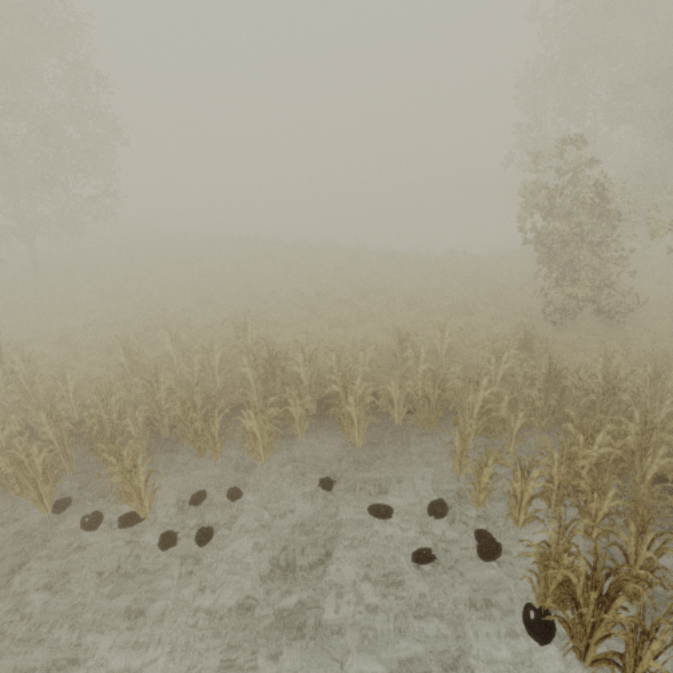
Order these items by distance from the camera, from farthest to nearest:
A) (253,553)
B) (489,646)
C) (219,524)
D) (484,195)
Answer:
(484,195) → (219,524) → (253,553) → (489,646)

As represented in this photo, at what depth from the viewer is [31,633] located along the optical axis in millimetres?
6460

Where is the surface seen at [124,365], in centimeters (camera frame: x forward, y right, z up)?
(1111, -544, -69)

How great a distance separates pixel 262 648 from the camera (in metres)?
6.16

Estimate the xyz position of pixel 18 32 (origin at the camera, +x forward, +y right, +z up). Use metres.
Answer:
(16.86, -13.12, 12.57)

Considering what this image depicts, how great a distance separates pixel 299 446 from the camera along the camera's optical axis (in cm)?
973

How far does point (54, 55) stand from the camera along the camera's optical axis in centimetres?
1911

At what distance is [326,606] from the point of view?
6610 mm

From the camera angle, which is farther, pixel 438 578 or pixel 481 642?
pixel 438 578

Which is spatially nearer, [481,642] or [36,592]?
[481,642]

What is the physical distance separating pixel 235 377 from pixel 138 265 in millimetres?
15276

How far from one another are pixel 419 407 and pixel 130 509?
259 inches

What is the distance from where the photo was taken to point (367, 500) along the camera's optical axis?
8316 mm

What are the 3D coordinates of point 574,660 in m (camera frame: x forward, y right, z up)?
(5.83, 3.09, -4.17)

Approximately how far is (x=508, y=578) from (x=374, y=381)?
551 cm

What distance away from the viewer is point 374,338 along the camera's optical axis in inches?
519

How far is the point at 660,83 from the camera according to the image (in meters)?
17.0

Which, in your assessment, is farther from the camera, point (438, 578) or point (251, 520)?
point (251, 520)

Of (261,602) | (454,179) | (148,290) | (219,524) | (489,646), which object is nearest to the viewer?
(489,646)

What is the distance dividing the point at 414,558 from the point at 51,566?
5970 millimetres

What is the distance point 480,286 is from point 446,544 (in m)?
12.0

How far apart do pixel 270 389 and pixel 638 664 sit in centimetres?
776
